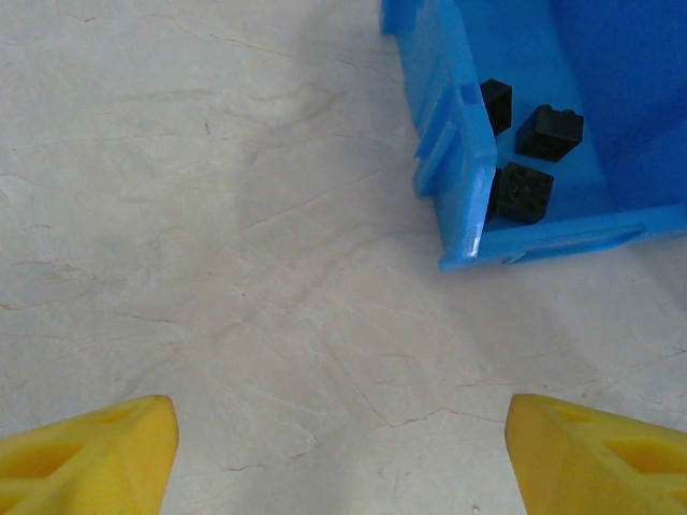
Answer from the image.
> Quick one: lateral offset from the jaws to the blue bin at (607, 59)?
A) left: 17.7 centimeters
B) right: 17.7 centimeters
B)
> how far till the fingertips are even with the blue bin
A) 13.7 centimeters
B) 8.0 centimeters
C) 40.3 centimeters
D) 23.5 centimeters
D)
